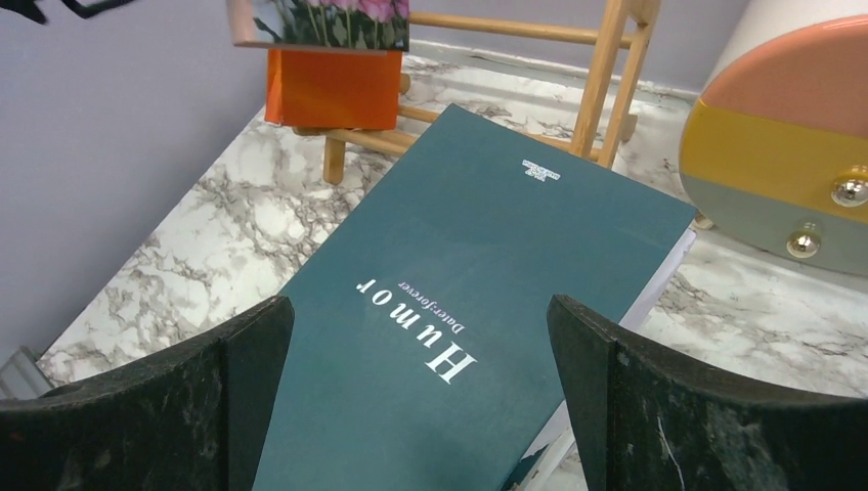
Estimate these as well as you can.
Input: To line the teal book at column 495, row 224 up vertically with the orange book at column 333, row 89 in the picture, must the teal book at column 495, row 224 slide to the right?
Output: No
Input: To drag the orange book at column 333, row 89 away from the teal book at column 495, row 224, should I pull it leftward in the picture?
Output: Yes
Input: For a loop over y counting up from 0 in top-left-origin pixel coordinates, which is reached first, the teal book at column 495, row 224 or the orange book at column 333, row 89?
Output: The orange book
